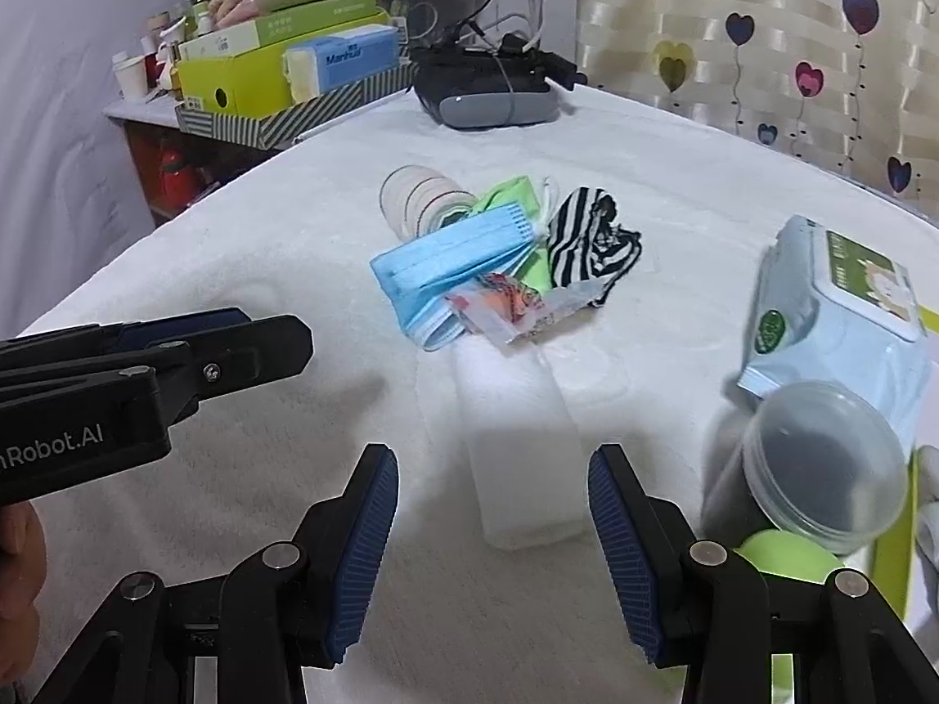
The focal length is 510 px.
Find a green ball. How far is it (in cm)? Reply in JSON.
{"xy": [787, 560], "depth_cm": 11.5}
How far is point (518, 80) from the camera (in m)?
0.456
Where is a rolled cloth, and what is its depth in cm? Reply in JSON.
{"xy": [419, 196], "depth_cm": 28.0}
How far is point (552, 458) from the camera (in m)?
0.190
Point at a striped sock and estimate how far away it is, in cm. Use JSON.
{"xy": [590, 241], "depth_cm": 27.3}
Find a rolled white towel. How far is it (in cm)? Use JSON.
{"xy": [517, 437], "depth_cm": 19.6}
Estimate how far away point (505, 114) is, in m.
0.459
